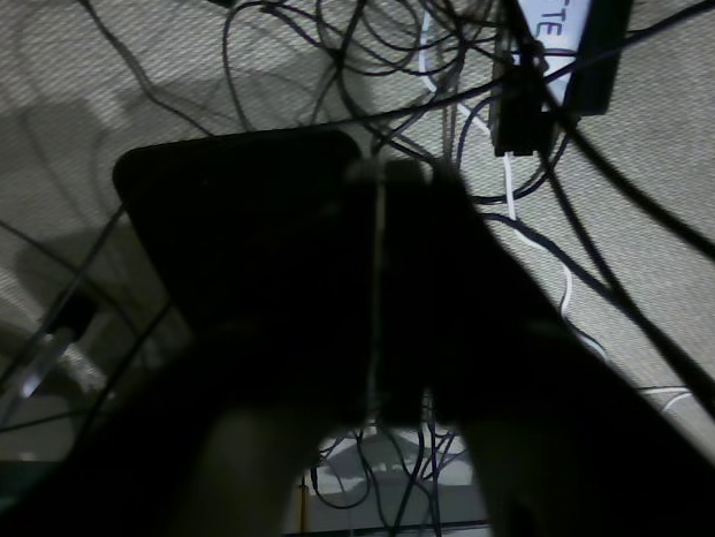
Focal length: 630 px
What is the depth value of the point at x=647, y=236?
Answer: The depth is 840 mm.
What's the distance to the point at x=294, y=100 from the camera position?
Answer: It's 709 mm away.
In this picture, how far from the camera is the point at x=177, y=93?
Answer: Its depth is about 714 mm.
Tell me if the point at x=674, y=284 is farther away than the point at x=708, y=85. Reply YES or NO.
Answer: YES
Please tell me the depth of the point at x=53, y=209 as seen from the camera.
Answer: It's 845 mm away.
